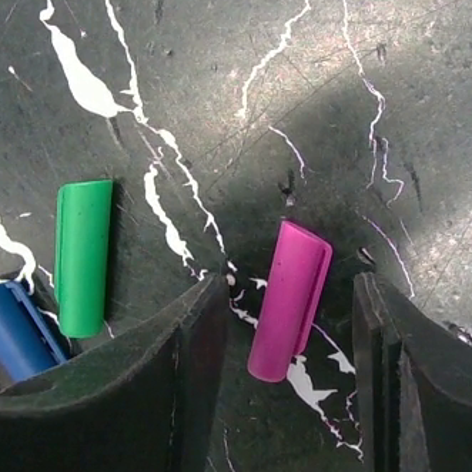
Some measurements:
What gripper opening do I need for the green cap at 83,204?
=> 1.2 centimetres
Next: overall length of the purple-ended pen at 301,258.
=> 4.2 centimetres
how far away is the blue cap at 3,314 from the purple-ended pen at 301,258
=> 7.9 centimetres
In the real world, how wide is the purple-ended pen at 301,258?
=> 1.4 centimetres
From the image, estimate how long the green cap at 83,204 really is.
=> 4.0 centimetres
